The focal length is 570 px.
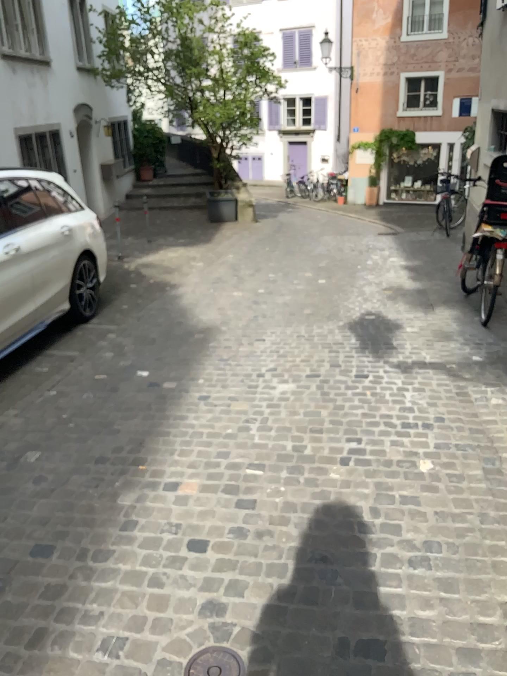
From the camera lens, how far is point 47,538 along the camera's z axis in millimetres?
2371

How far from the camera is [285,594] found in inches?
79.9

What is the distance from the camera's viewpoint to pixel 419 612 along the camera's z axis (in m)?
1.92

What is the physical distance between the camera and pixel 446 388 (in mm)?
3680

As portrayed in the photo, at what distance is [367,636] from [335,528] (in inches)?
22.1

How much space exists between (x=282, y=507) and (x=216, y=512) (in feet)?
0.96

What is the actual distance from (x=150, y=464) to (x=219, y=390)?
987 mm

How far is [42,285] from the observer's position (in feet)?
14.8

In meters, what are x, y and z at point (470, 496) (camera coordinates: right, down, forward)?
(0.97, 0.74, 2.53)

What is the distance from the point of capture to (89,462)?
2.96 meters

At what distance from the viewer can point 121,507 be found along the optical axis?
8.41 feet

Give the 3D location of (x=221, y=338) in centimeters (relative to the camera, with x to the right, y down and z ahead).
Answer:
(-26, 6, 490)

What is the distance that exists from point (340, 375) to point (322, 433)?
0.86 meters

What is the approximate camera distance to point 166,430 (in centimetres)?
329

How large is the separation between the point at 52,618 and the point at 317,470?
1.35m

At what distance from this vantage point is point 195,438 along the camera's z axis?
3.18m

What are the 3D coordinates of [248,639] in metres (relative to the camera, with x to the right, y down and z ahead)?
(-0.01, 1.01, 1.85)

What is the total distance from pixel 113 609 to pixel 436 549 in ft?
4.04

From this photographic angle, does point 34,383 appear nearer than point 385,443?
No
